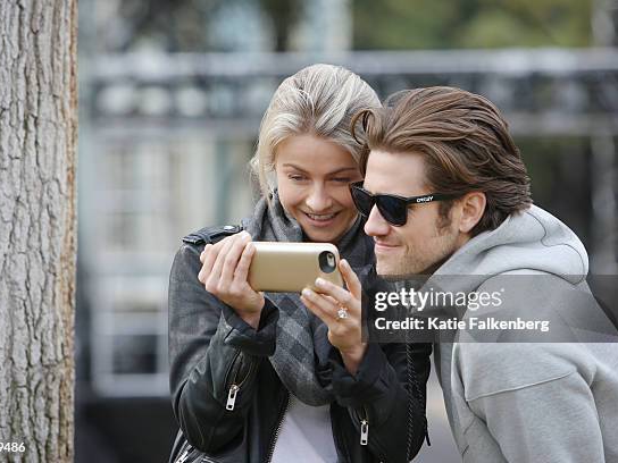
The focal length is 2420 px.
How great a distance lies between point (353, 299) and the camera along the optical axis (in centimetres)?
543

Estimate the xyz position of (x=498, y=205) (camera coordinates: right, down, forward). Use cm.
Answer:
(44, -6, 558)

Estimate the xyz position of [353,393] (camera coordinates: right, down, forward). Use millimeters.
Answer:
(102, 369, 5528)

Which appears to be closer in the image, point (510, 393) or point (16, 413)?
point (510, 393)

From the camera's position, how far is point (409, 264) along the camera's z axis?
223 inches

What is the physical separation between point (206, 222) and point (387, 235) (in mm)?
31515

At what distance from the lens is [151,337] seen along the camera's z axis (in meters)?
33.3

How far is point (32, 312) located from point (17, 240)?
0.20m

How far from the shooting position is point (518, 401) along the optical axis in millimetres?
5080

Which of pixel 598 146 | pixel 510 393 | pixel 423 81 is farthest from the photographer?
pixel 598 146

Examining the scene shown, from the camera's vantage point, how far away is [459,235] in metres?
5.63

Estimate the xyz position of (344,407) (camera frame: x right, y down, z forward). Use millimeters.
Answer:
(87, 431, 5914)

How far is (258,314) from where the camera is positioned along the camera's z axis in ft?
18.5

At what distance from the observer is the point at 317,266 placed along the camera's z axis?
5.46 meters

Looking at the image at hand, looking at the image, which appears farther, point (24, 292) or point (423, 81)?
point (423, 81)

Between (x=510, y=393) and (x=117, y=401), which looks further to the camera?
(x=117, y=401)

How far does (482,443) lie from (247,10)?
117ft

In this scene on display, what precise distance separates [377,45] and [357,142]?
137 feet

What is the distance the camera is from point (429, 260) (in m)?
5.64

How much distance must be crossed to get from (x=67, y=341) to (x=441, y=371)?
1.45 m

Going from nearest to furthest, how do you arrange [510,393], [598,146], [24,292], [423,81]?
[510,393] → [24,292] → [423,81] → [598,146]

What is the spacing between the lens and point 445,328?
5.60 meters

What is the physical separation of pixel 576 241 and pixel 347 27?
120ft
